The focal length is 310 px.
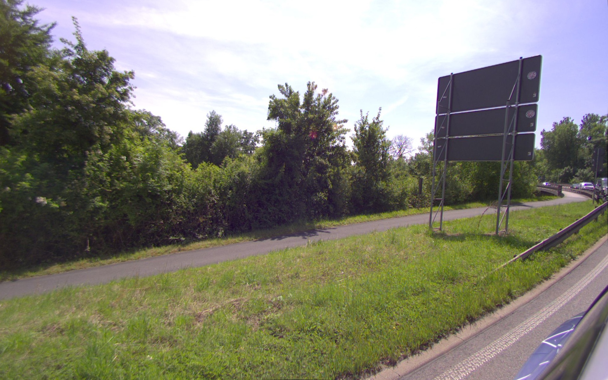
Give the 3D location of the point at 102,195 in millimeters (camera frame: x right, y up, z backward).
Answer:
(-6507, -279, -10373)

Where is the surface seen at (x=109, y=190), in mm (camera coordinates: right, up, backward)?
(-6710, -153, -11061)

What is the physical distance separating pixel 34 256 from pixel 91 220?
1709 mm

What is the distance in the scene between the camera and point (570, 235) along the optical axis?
25.9 feet

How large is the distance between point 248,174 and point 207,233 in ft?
10.1

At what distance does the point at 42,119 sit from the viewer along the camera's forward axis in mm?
10863

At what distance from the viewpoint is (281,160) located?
14.3 m

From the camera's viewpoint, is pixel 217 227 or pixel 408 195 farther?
pixel 408 195

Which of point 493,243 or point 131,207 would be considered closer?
point 493,243

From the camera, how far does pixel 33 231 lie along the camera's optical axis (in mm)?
9251

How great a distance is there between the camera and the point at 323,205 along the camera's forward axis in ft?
49.9

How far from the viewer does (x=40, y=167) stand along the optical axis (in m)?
9.49

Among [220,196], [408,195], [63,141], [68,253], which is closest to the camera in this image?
[68,253]

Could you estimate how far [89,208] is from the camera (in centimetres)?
989

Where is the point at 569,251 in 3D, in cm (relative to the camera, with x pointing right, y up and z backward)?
(567, -132, -662)

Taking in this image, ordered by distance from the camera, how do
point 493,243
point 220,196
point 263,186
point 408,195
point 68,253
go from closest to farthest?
point 493,243
point 68,253
point 220,196
point 263,186
point 408,195

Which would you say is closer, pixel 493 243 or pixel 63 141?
pixel 493 243

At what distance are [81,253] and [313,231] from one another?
7872mm

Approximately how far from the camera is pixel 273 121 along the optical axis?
58.0ft

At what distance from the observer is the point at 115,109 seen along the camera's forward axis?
1222 cm

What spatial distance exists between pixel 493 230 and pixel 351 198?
28.6ft

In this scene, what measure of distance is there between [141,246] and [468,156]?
11.2 metres

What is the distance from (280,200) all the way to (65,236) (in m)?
7.54
